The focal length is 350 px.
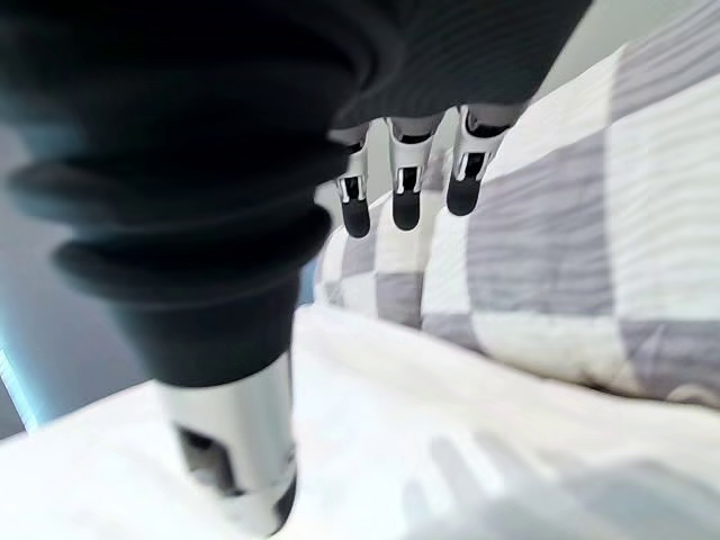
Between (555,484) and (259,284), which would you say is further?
(555,484)

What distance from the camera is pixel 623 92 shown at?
0.280 metres

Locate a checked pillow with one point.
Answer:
[585, 226]

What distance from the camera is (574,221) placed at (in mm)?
295

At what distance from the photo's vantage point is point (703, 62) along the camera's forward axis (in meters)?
0.223

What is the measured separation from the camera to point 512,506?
171 mm

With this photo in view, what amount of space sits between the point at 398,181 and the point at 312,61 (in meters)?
0.142

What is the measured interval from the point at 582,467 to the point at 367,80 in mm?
217

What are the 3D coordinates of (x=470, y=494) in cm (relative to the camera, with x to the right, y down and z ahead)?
(6.7, 10.9, 18.7)

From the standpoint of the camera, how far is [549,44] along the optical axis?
68mm

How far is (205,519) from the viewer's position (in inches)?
10.40

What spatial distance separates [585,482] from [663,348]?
108 millimetres

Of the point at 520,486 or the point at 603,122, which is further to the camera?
the point at 603,122

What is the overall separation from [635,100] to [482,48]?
298 mm

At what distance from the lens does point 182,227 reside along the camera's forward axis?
1.87 inches

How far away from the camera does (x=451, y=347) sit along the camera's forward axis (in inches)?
16.13

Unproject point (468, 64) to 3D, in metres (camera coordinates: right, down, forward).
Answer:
(0.024, -0.043, 0.070)

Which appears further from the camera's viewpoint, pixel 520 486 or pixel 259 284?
pixel 520 486
